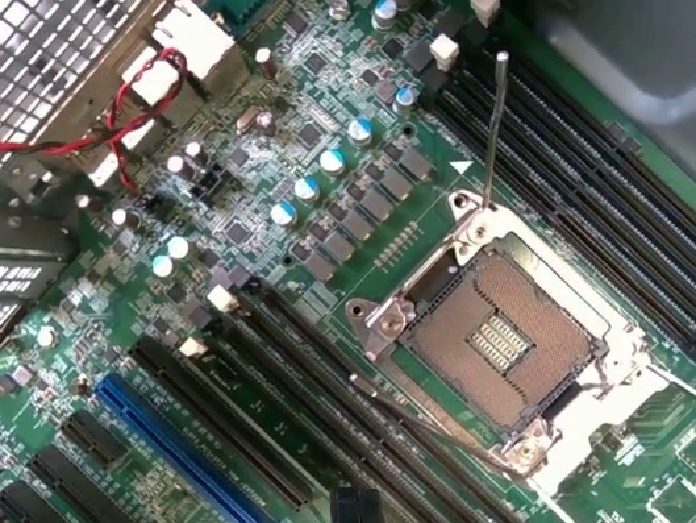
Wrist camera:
the square CPU socket at 491,333 width estimate = 5.9 centimeters
the motherboard at 292,320 depth from viewpoint = 19.6 centimeters
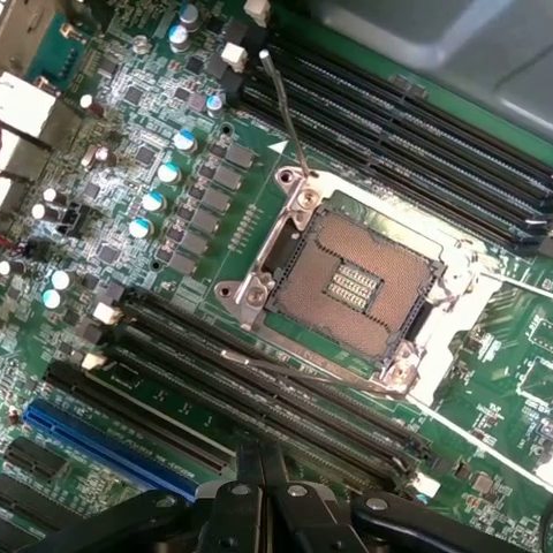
the square CPU socket at 355,287 depth from viewpoint = 19.7 centimeters
